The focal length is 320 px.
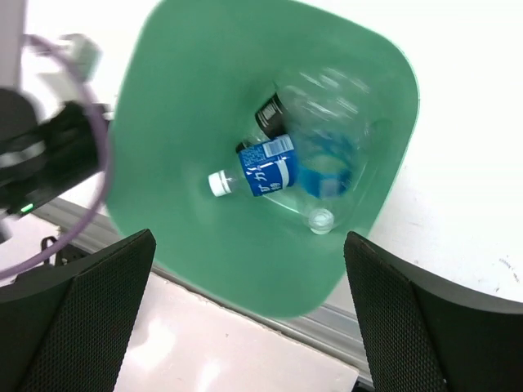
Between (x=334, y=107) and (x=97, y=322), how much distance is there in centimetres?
37.3

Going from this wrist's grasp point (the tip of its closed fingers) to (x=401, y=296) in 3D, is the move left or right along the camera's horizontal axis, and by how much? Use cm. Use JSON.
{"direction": "right", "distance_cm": 4.5}

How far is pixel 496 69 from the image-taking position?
372 millimetres

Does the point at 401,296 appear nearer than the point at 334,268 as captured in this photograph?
Yes

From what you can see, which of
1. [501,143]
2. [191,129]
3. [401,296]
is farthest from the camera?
[501,143]

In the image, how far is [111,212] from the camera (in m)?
0.265

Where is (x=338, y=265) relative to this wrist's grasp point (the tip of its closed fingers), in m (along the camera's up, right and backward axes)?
(-0.030, 0.061, -0.082)

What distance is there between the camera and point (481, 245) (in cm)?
40.5

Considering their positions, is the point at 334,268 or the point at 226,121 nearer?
the point at 334,268

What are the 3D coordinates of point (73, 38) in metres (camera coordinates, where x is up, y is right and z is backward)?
(0.155, -0.179, -0.301)

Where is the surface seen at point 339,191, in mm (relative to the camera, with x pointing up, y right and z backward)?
(12, 103, -421)

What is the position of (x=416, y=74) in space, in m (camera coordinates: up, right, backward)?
(0.159, 0.196, -0.399)

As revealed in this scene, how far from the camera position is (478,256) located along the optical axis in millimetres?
408

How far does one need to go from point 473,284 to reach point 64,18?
0.776 m

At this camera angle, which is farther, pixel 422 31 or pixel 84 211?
pixel 84 211

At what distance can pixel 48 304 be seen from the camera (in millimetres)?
77

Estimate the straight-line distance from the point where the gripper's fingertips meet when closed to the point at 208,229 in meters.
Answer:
0.196

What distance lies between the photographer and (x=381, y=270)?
103 mm

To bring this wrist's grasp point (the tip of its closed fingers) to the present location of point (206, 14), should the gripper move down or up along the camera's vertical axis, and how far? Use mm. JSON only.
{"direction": "up", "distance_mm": 157}

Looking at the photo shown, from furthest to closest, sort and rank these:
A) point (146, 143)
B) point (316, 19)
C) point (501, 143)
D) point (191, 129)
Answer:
point (501, 143), point (191, 129), point (146, 143), point (316, 19)

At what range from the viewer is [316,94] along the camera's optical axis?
1.341 ft

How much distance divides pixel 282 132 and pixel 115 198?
0.220 m

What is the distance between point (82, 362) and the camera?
9.2cm

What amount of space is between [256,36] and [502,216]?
36.4cm

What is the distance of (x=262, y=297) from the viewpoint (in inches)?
9.68

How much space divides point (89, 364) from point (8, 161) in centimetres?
22.4

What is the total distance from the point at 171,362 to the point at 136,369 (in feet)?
0.299
